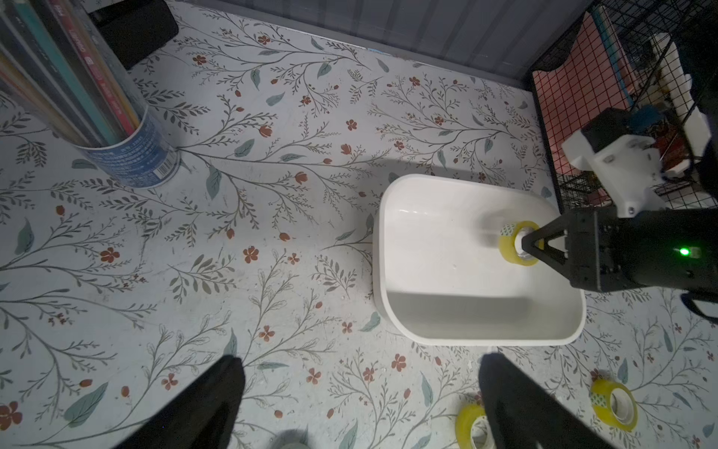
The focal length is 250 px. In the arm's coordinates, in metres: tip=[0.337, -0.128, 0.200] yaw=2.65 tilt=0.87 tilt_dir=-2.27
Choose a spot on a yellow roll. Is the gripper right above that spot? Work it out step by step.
Yellow roll: pixel (614, 406)
Where the gripper would land: (317, 343)
Offset right in the image ≈ 0.382 m
Offset up in the image ≈ -0.076 m
Image right, in the arm's axes = (cos(yaw), sin(yaw)) = (cos(2.65), sin(2.65)) = (-0.882, 0.472)
Image up, in the arm's axes = (-sin(yaw), cos(yaw)) = (-0.472, -0.882)
Move = offset right × image right + offset up × image up = 0.382 × (-0.882, 0.472) + (-0.076) × (-0.472, -0.882) = (-0.301, 0.247) m
Goal = tip + move = (0.337, -0.128) + (-0.301, 0.247) = (0.036, 0.119) m
Distance to move = √((-0.301)² + 0.247²) = 0.389 m
Lined up (within 0.02 m)? 0.389 ≥ 0.02, so no
